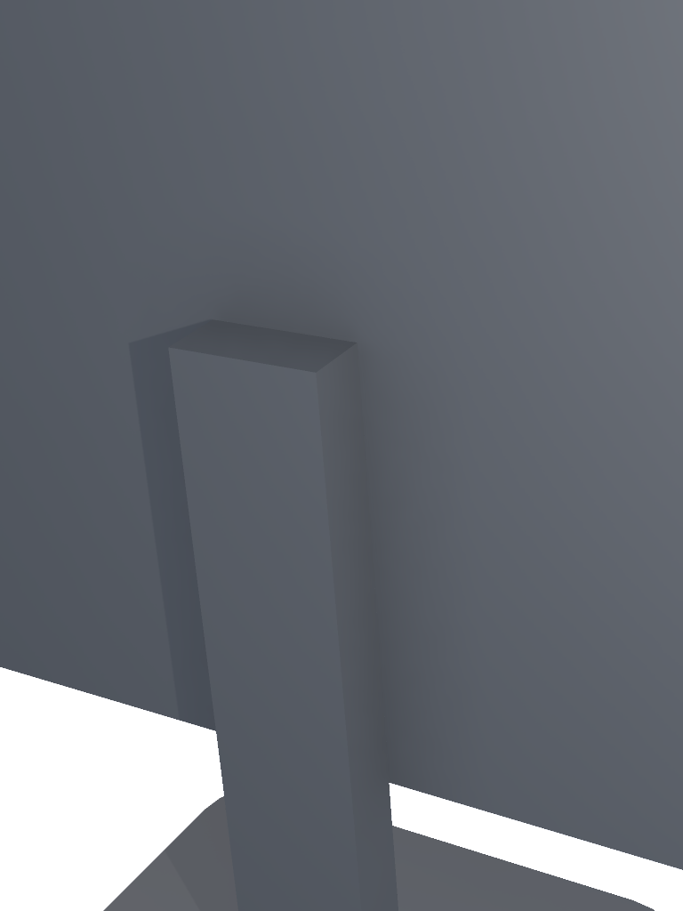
Estimate the distance between the camera and pixel x=527, y=163. Give it in centimetres. Round it.
Around 49 cm
Now find how far pixel x=177, y=72 is from pixel x=487, y=898. Give it in centimetres. Round it.
Around 36 cm
What's the depth of pixel x=177, y=72 in this frame, in centimetres? Round it.
Around 54 cm
